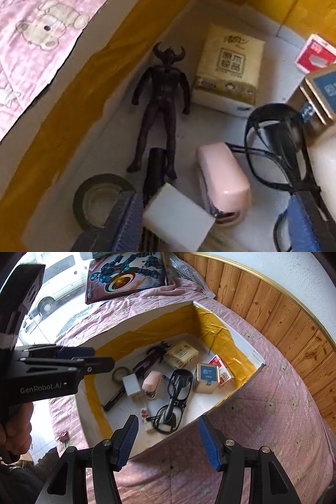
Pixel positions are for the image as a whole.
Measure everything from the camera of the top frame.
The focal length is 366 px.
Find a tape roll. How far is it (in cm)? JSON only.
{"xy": [98, 199], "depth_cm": 25.3}
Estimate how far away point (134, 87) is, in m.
0.31
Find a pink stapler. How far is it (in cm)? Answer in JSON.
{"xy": [223, 181], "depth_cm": 25.5}
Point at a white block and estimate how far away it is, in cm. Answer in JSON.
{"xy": [178, 216], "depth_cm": 23.1}
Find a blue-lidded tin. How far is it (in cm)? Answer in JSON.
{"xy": [334, 98], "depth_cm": 28.5}
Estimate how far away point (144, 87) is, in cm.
31.0
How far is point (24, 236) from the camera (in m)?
0.21
